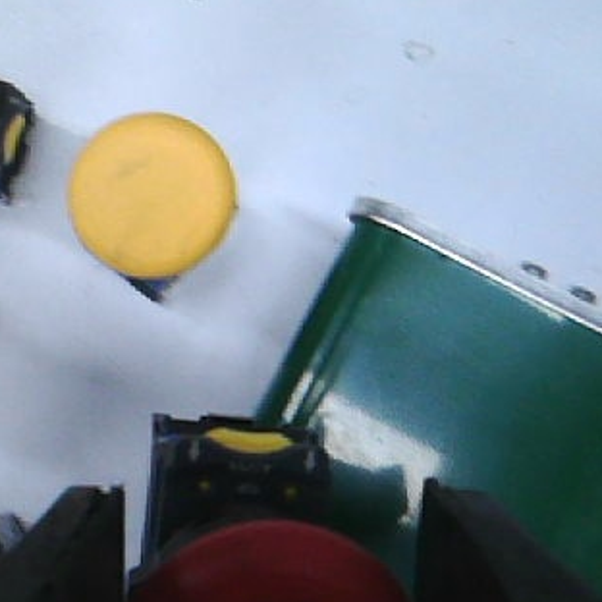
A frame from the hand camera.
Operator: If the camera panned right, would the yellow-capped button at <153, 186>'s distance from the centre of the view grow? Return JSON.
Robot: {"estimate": "yes"}
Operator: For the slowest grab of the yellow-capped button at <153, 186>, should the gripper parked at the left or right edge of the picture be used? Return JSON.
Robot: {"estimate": "right"}
